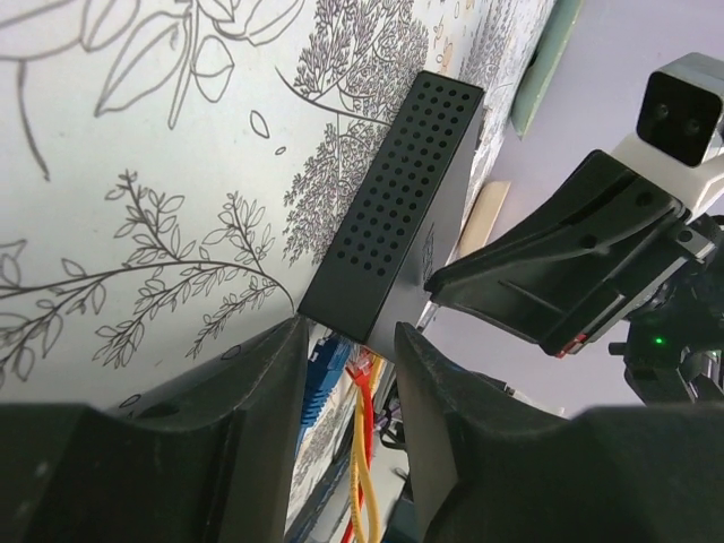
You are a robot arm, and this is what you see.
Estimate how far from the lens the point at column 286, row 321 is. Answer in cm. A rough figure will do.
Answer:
approximately 14cm
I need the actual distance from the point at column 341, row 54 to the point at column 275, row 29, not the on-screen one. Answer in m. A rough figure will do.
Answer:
approximately 0.03m
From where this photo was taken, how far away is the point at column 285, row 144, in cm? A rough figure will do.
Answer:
approximately 10cm
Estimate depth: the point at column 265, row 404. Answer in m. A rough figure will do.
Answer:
approximately 0.08m
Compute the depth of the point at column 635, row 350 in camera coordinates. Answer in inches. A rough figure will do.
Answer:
approximately 12in
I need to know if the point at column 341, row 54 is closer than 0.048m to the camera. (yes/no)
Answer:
no
